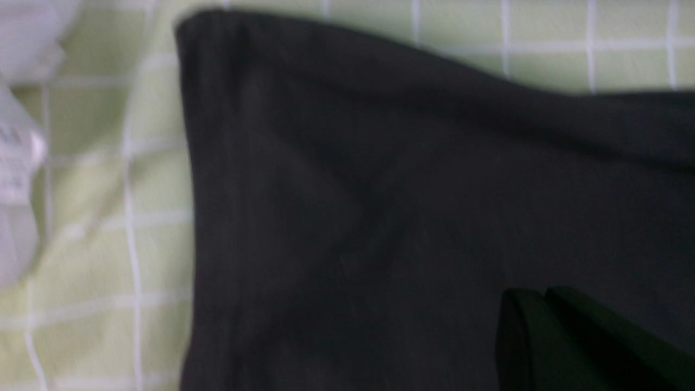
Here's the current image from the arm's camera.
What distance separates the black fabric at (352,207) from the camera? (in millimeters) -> 232 mm.
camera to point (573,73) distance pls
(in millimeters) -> 254 mm.
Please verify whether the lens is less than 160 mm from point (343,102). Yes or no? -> No.
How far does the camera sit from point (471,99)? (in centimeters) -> 24.2 cm.
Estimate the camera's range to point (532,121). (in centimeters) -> 24.6 cm.
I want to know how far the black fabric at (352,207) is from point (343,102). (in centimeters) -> 5.1 cm.
